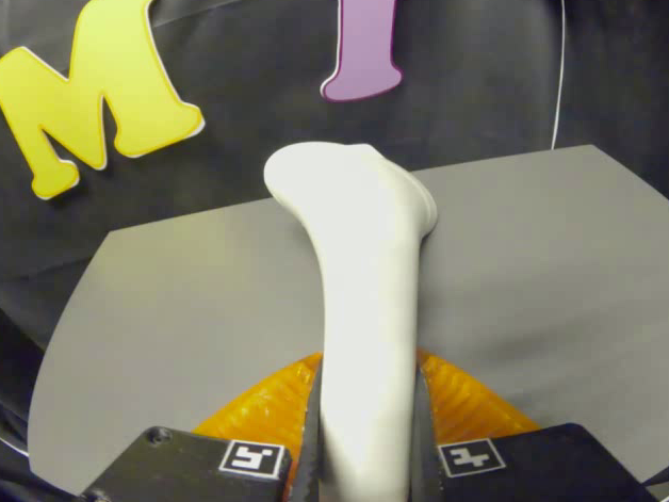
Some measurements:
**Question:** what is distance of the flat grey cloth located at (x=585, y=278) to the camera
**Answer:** Approx. 15.6 cm.

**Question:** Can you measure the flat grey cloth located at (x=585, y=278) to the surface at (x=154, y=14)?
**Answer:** Approx. 59.5 cm.

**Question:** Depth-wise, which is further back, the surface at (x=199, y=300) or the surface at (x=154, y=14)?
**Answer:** The surface at (x=154, y=14).

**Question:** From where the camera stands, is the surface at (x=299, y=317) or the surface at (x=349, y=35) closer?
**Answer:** The surface at (x=299, y=317).

